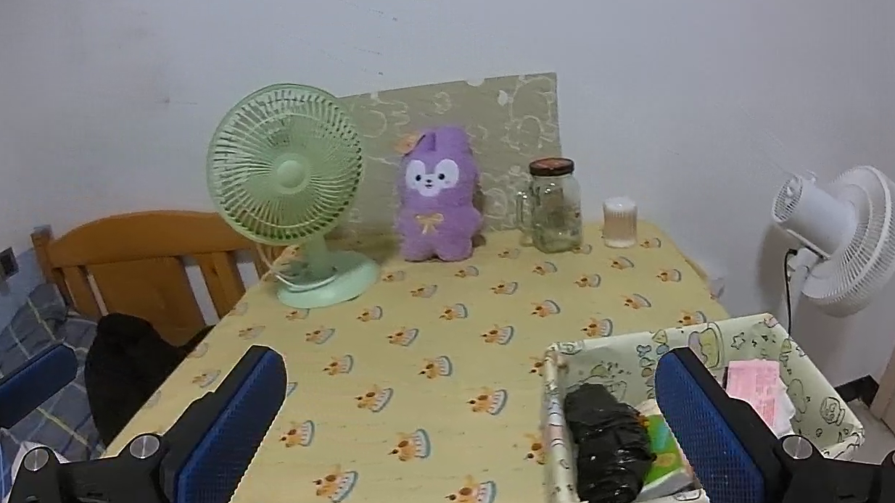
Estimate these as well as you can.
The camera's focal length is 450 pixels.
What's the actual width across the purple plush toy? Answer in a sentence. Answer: It measures about 12.1 cm.
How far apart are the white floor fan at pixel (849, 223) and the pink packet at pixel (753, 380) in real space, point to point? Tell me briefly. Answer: Around 59.5 cm.
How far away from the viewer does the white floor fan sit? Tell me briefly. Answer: Maybe 58.0 cm.
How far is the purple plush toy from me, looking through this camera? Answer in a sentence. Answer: Its depth is about 71.4 cm.
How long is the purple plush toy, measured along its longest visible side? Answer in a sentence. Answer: That's around 22.0 cm.
